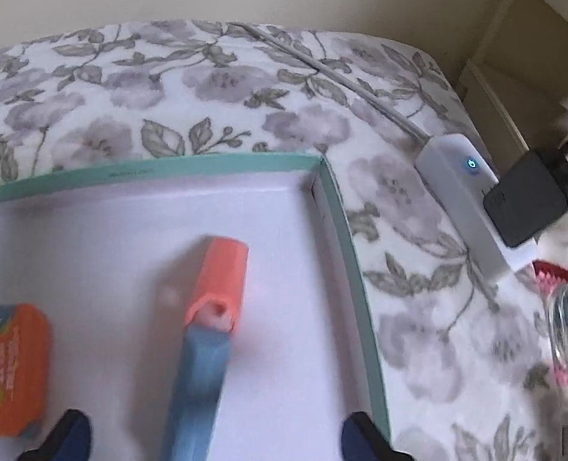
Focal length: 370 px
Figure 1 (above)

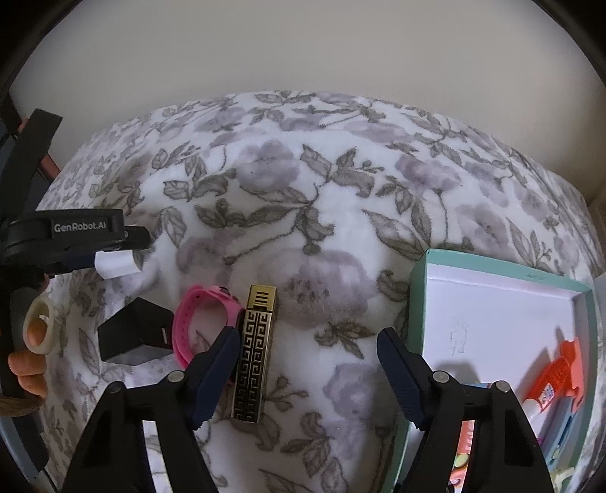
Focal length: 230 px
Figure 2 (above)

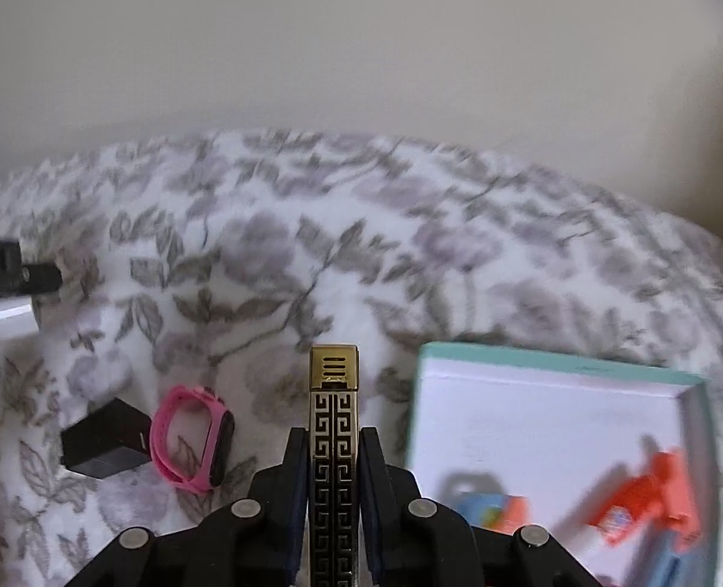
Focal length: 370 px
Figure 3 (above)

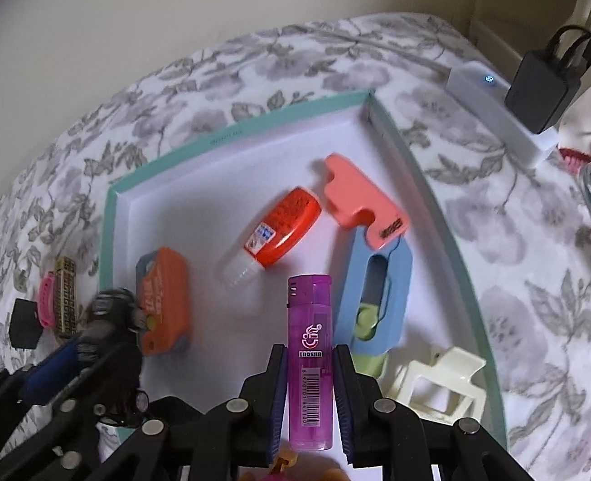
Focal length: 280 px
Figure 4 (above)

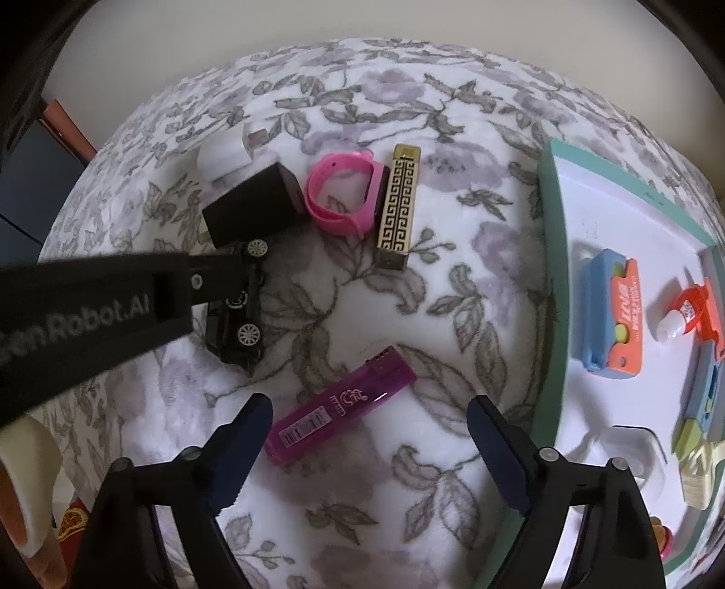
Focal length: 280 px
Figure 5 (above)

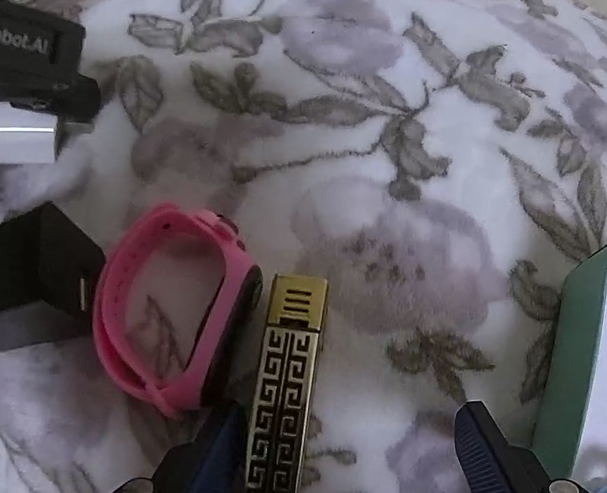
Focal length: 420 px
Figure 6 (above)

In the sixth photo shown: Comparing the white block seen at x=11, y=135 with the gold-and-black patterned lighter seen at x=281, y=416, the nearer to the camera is the gold-and-black patterned lighter.
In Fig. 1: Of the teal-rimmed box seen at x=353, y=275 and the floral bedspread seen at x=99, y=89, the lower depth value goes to the teal-rimmed box.
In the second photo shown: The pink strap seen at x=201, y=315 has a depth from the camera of 6 in.
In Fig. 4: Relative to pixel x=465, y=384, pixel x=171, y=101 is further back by 7 in.
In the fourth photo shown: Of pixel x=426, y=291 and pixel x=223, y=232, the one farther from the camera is pixel x=223, y=232.
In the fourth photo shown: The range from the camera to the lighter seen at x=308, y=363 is 4 in.
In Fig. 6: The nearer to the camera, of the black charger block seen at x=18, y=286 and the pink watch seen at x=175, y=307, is the black charger block.
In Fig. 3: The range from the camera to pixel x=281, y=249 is 11 in.
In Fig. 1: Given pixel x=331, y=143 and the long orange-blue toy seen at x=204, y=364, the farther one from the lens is pixel x=331, y=143.
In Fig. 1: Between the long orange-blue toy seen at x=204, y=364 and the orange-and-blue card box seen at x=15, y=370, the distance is 4 in.
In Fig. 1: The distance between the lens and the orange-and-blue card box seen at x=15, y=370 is 5 in.
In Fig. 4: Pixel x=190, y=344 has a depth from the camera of 7 in.
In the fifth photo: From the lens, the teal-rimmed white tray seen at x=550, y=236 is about 5 in away.
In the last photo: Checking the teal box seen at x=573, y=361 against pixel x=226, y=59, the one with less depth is the teal box seen at x=573, y=361.
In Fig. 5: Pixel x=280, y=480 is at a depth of 5 in.
